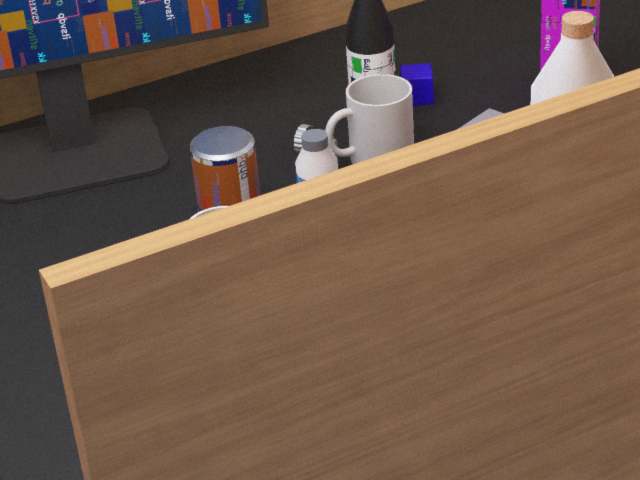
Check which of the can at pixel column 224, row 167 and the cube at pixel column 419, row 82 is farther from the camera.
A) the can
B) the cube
B)
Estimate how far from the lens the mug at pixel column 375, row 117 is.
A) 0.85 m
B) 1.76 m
B)
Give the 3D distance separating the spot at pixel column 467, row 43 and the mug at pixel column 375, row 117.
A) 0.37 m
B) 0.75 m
A)
